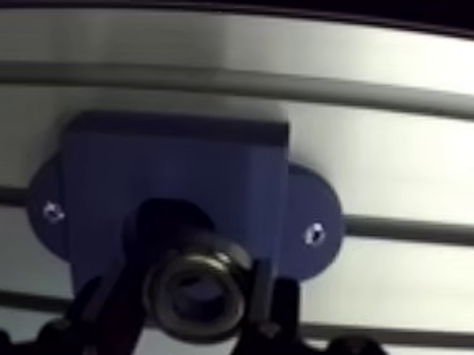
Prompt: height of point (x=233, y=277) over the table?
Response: approximately 5.8 cm

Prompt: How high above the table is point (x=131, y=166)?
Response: approximately 2.3 cm

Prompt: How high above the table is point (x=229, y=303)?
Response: approximately 5.9 cm

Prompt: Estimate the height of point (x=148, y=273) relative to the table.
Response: approximately 5.6 cm

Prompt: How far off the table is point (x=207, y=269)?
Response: approximately 5.8 cm

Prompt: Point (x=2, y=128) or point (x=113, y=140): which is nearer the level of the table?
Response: point (x=2, y=128)

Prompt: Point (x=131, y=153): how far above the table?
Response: approximately 2.3 cm

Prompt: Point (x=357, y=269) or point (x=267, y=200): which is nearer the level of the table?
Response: point (x=357, y=269)

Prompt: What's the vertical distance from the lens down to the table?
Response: approximately 20.8 cm

